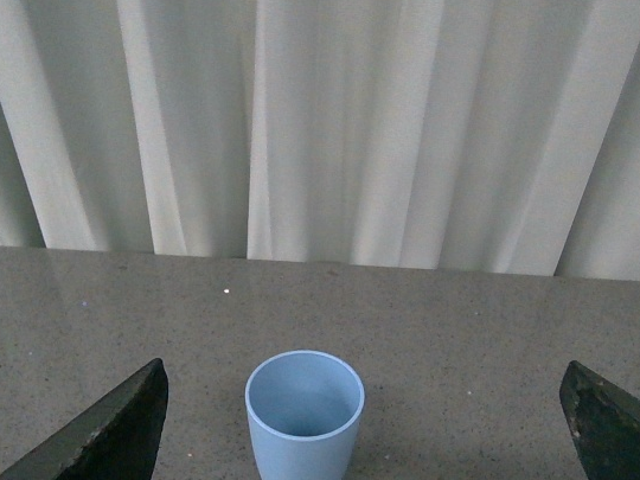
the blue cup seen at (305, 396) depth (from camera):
369 millimetres
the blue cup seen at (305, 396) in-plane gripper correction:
Left: 17 millimetres, down: 195 millimetres
